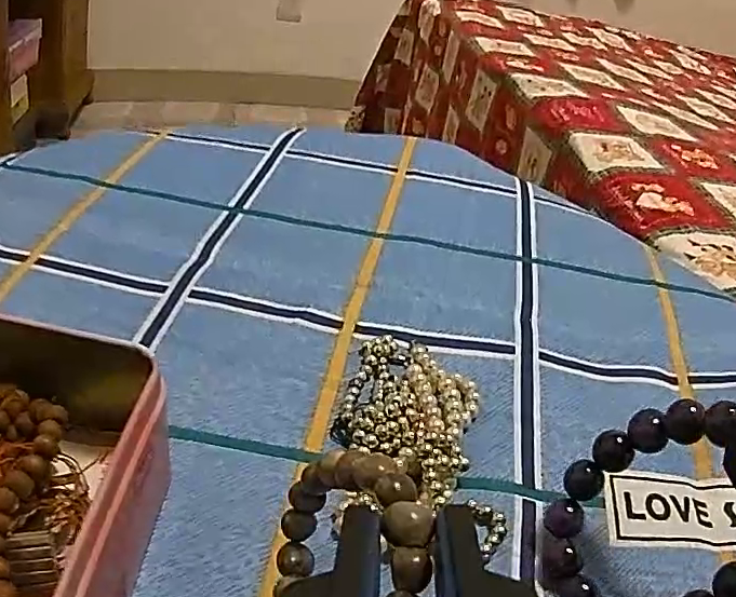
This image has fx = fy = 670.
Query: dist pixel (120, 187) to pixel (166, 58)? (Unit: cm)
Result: Around 196.7cm
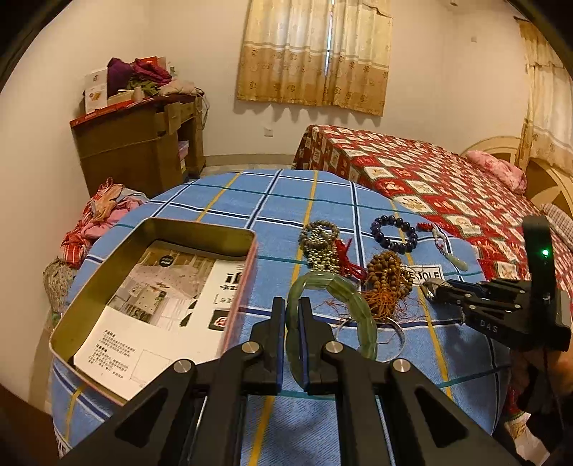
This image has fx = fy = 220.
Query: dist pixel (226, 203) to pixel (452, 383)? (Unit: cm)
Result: Around 39.1cm
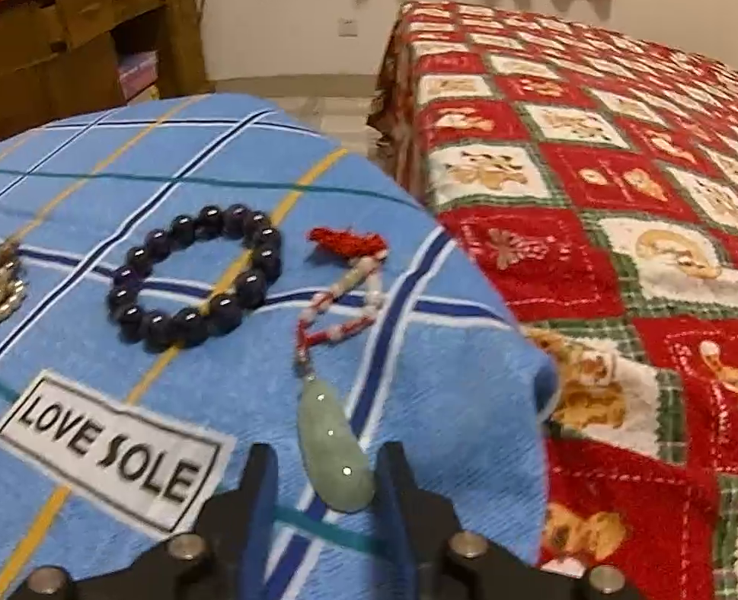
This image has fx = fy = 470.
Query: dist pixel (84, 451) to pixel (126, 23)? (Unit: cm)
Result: Around 185.0cm
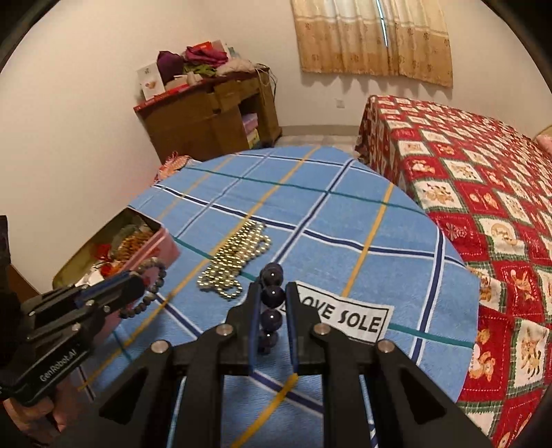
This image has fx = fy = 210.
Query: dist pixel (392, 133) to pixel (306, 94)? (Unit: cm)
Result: Around 168.0cm
